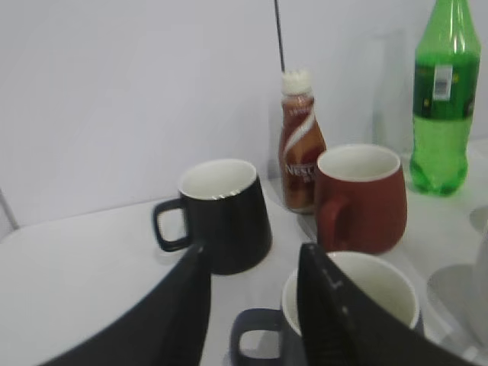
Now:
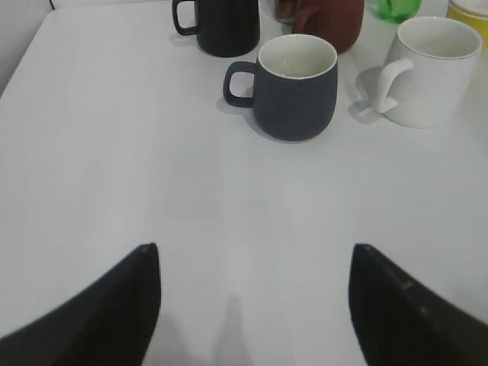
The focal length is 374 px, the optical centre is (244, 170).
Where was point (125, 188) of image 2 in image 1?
out of view
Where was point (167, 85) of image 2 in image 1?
hidden
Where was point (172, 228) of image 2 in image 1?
out of view
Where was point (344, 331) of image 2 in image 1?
out of view
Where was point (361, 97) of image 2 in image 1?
[450, 328]
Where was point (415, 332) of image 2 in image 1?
on the gripper
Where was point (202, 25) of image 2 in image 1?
[193, 237]
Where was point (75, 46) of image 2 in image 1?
[27, 282]
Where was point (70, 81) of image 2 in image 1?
[4, 345]
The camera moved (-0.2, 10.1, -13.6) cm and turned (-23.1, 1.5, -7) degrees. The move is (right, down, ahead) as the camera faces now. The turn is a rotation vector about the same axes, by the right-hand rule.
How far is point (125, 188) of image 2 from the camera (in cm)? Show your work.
Same point in image 1: out of view, so can't triangulate
Estimated depth ≈ 36.4 cm
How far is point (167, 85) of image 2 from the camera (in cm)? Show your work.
Same point in image 1: hidden, so can't triangulate
Estimated depth ≈ 47.6 cm
